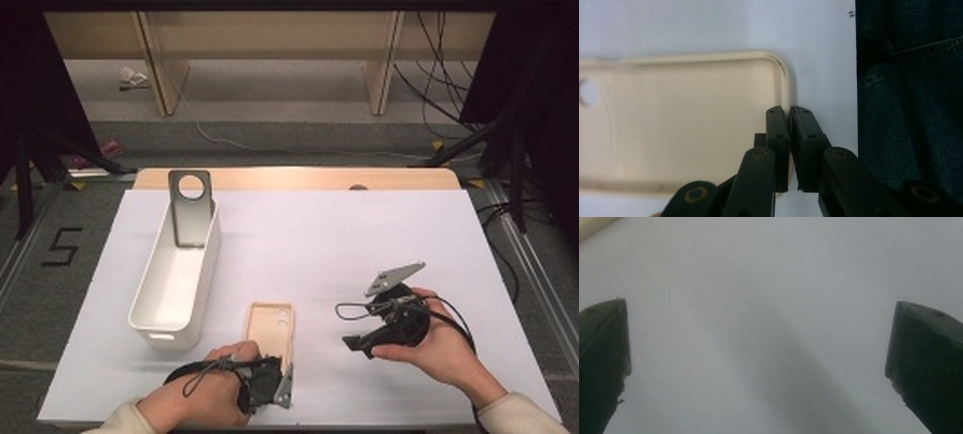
What's the camera depth reading for the spot at (693,266)? -> 172mm
How far away does the spot at (704,433) sit from the point where this was shot? -> 154mm
How far into the scene is the spot at (743,275), counting from the camera? -> 170mm
Please compute the straight-line distance between the spot at (811,386) and the spot at (735,303). -> 51mm
How far away from the viewer does the spot at (814,277) sit? -> 169mm
i need the depth for the spot at (735,303) -> 167mm
